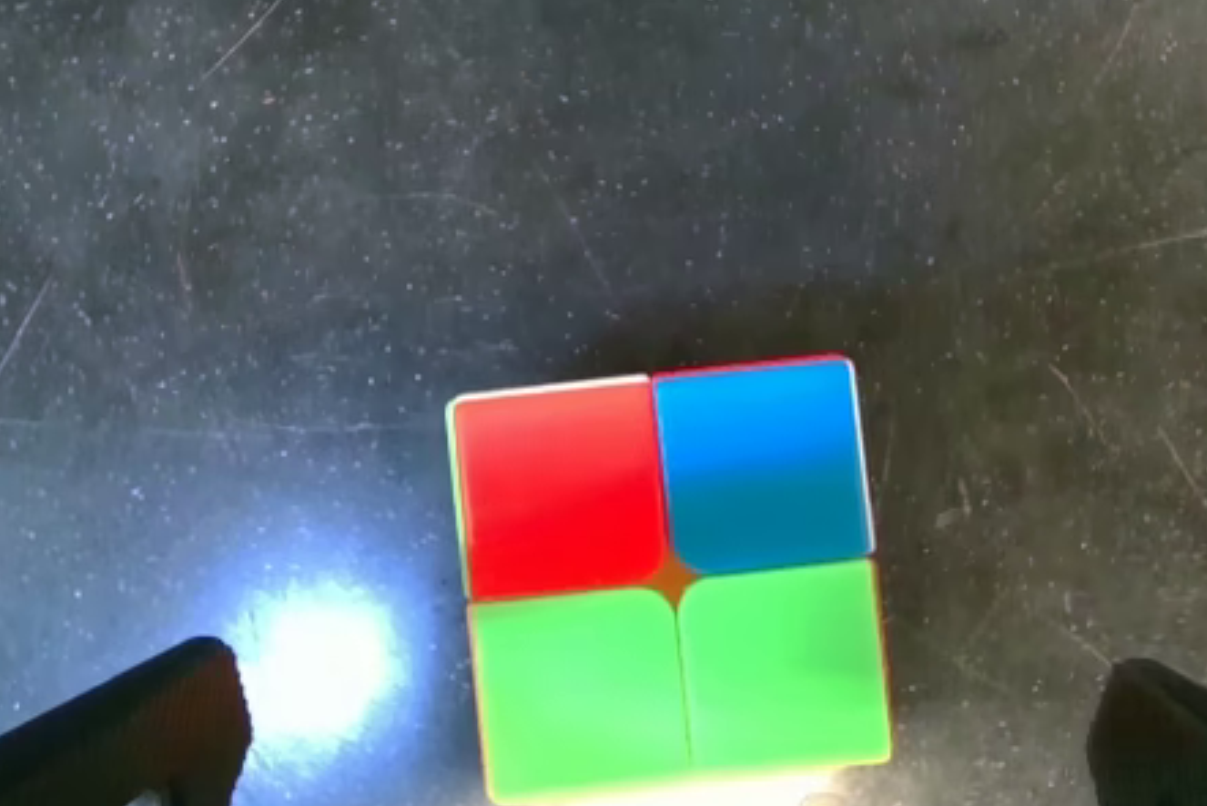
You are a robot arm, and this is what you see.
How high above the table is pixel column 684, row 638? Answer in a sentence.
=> Measured up from the table, pixel column 684, row 638 is at 5.0 cm.
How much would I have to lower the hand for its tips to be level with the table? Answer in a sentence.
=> The fingertips are 5.9 cm off the table.
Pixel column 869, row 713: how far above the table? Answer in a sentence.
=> Relative to the table, the height of pixel column 869, row 713 is 5.0 cm.
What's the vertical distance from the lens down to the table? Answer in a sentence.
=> The camera is 16.0 cm above the table.
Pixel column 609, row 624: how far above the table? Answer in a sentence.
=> Relative to the table, the height of pixel column 609, row 624 is 5.0 cm.
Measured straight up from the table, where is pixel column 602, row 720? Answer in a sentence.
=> Pixel column 602, row 720 is 5.0 cm above the table.
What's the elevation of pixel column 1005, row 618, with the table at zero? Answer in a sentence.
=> Measured up from the table, pixel column 1005, row 618 is at 0.0 cm.
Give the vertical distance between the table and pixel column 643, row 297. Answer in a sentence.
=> Measured up from the table, pixel column 643, row 297 is at 0.0 cm.
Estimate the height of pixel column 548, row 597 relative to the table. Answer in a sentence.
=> Relative to the table, the height of pixel column 548, row 597 is 5.0 cm.
